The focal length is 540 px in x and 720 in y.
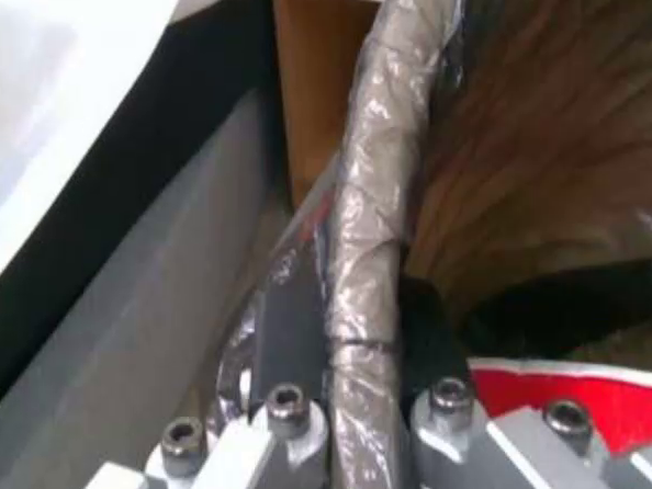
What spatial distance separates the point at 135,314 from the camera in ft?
1.605

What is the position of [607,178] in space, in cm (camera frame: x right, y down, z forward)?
(11.6, -2.1, 22.9)

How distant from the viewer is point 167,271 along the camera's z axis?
1.756 ft

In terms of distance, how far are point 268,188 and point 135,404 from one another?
32.7cm

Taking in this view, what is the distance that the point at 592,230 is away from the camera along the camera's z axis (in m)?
0.237

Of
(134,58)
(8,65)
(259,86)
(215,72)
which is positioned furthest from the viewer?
(259,86)

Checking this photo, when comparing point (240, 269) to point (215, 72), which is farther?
point (240, 269)

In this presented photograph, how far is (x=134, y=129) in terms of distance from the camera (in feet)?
1.556

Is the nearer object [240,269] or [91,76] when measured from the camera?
[91,76]

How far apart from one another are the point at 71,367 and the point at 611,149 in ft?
1.302

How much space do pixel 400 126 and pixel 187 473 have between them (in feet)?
0.223

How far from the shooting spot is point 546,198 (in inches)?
8.98

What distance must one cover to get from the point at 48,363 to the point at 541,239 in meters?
0.365

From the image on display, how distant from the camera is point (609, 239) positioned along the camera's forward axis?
23.8cm

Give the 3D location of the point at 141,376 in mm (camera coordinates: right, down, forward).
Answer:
(-182, 97, 511)

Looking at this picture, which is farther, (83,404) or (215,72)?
(215,72)

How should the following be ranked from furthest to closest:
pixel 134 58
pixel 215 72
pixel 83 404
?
pixel 215 72 > pixel 83 404 > pixel 134 58

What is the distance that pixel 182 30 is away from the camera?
20.09 inches

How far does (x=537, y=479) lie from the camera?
0.262 ft

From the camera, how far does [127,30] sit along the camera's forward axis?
1.135 ft

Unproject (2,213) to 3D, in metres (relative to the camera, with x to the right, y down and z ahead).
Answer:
(-0.194, -0.014, 0.307)

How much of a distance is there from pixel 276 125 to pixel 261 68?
89 mm

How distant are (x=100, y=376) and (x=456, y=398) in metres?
0.422
